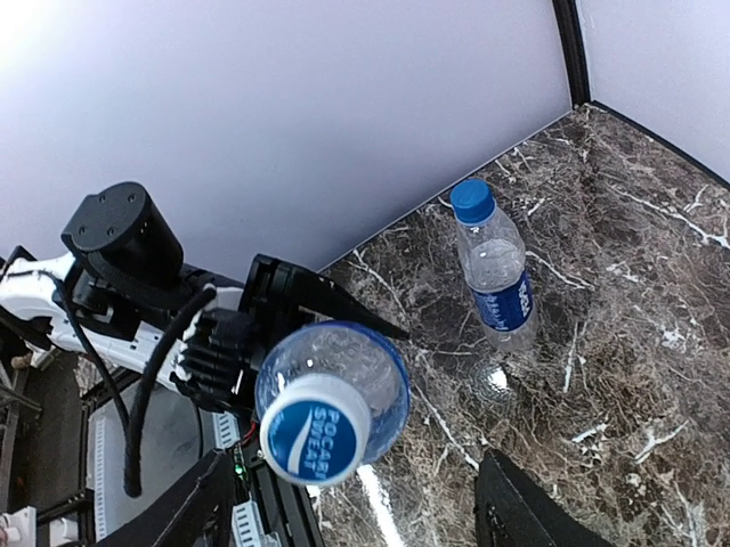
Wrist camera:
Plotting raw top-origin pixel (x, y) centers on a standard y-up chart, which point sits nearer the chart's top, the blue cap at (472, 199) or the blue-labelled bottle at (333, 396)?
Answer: the blue-labelled bottle
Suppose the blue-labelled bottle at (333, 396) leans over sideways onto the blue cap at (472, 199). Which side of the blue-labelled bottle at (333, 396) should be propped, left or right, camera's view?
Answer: right
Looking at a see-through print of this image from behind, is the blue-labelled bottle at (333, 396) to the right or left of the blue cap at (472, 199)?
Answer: right
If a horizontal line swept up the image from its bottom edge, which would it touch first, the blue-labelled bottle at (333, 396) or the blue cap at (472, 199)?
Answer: the blue-labelled bottle
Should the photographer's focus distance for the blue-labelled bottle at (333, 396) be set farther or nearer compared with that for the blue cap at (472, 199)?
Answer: nearer
